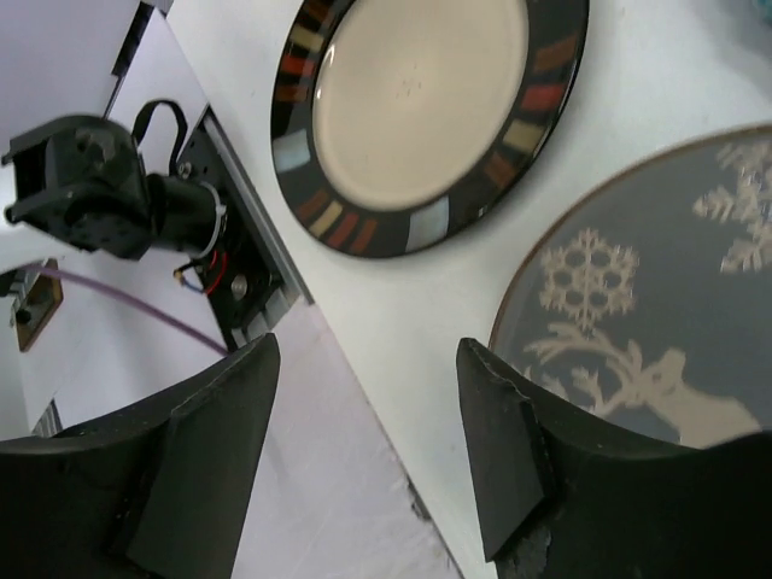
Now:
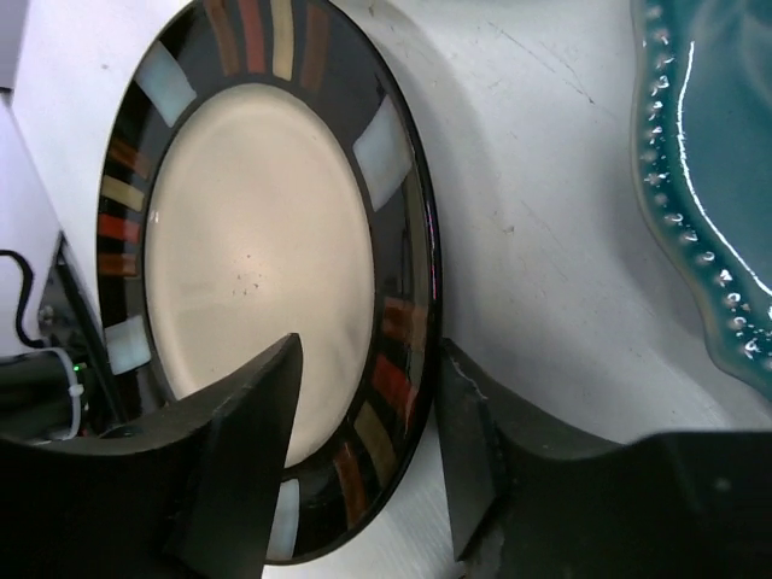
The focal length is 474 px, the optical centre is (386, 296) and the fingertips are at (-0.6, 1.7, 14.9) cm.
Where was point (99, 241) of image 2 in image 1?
[279, 76]
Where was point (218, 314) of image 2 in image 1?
[376, 114]
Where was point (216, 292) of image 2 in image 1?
[383, 100]
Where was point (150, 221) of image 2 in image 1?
[326, 56]
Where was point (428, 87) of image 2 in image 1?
out of view
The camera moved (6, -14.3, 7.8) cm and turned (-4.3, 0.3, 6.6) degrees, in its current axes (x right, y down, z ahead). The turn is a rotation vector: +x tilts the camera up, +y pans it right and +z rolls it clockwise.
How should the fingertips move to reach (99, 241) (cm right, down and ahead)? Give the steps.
Match in image 1: (279, 76)
Lens distortion: small
With the camera's turn undone = (279, 76) rotated by (4.3, -0.3, -6.6) degrees = (245, 46)
Shift in y = 46 - 241 = -195 px
Pixels from centre = 46 - 296 = -250 px
Depth = (focal length · move down - pixels from centre · move ahead) / shift = (474 · (-14.3) - (-250) · 7.8) / (-195) = (-6778.2 - (-1950)) / (-195) = -4828.2 / (-195) = 24.8 cm
Right of the camera ≈ -15.2 cm
Down from the camera ≈ -2.9 cm
Offset = (right, down, depth) - fingertips = (-15.2, -2.9, 24.8) - (-0.6, 1.7, 14.9) = (-14.6, -4.6, 9.9) cm
If I closed now, would that point be between the fingertips? no
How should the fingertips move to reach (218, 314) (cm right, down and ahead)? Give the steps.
Match in image 1: (376, 114)
Lens distortion: small
With the camera's turn undone = (376, 114) rotated by (4.3, -0.3, -6.6) degrees = (350, 75)
Shift in y = 75 - 314 = -239 px
Pixels from centre = 75 - 296 = -221 px
Depth = (focal length · move down - pixels from centre · move ahead) / shift = (474 · (-14.3) - (-221) · 7.8) / (-239) = (-6778.2 - (-1723.8)) / (-239) = -5054.4 / (-239) = 21.1 cm
Right of the camera = (x - centre x) · depth / focal length = (218 - 386) · 21.1 / 474 = -7.5 cm
Down from the camera = (y - centre y) · depth / focal length = (314 - 296) · 21.1 / 474 = 0.8 cm
Offset = (right, down, depth) - fingertips = (-7.5, 0.8, 21.1) - (-0.6, 1.7, 14.9) = (-6.9, -0.9, 6.2) cm
If I closed now, would that point be between the fingertips? no
